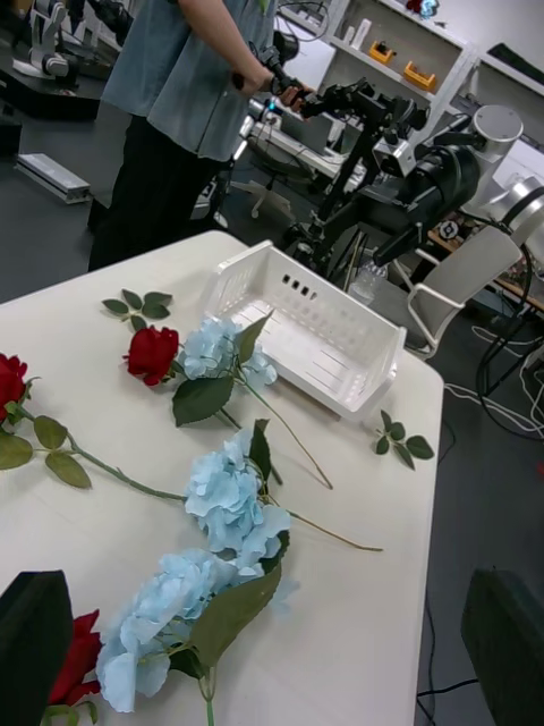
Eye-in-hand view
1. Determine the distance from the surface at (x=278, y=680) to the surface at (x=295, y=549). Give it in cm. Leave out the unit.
14.9
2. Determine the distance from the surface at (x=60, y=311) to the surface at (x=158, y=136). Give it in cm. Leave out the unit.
86.9
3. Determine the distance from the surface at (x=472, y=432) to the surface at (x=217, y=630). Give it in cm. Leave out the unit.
260.3
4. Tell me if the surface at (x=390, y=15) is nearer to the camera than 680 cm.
Yes
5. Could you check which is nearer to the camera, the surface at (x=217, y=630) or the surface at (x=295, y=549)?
surface at (x=217, y=630)
